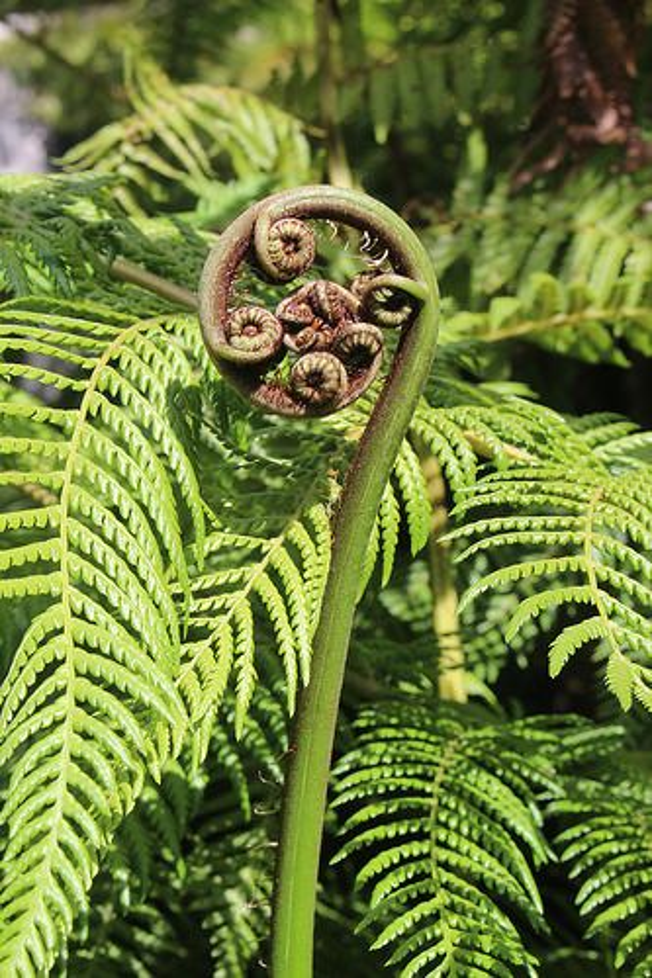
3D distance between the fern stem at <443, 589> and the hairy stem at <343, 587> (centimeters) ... 31.1
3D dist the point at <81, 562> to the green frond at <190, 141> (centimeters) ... 51.2
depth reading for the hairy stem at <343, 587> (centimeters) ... 65.1
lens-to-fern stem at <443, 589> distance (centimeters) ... 95.8
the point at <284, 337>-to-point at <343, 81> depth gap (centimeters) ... 50.6
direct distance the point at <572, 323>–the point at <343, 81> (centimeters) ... 22.8
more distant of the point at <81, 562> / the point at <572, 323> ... point at <572, 323>
